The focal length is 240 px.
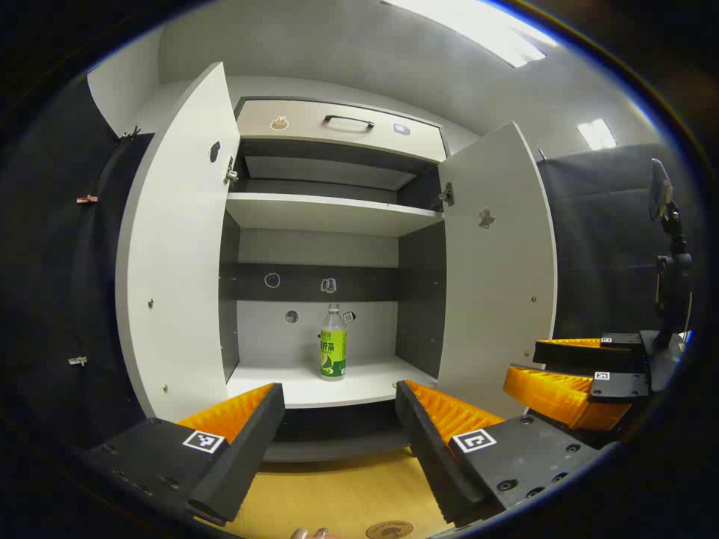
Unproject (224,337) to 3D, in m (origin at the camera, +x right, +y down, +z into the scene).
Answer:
(-0.298, 0.172, 0.452)

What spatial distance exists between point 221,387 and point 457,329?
0.485 m

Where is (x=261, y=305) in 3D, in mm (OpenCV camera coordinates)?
(-281, 119, 639)

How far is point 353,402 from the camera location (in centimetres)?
44.0

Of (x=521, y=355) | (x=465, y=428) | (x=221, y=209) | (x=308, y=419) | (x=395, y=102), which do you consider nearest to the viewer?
(x=465, y=428)

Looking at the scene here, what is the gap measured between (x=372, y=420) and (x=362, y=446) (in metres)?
0.147

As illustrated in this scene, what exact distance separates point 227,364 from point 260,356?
18.0cm

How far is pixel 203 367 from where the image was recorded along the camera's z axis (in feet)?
0.871

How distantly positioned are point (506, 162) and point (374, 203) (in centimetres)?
29.0

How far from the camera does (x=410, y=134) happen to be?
510 millimetres

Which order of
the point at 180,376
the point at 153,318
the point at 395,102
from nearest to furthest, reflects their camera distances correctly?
1. the point at 153,318
2. the point at 180,376
3. the point at 395,102

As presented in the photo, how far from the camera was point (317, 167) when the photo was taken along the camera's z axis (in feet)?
1.932

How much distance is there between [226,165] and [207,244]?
0.176 meters

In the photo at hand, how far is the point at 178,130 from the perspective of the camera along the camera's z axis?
150 millimetres

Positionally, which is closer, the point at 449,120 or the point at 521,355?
the point at 521,355

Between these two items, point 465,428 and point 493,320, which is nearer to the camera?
point 465,428

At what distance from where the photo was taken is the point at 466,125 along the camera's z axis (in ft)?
6.255

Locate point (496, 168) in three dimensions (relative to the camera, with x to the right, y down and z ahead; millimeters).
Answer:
(260, -214, 359)

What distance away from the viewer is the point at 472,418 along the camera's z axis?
90 millimetres

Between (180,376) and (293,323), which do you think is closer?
(180,376)

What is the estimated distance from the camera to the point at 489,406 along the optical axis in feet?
1.087

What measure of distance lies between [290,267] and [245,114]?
49.3 centimetres

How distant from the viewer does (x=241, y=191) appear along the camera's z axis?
55.4 centimetres
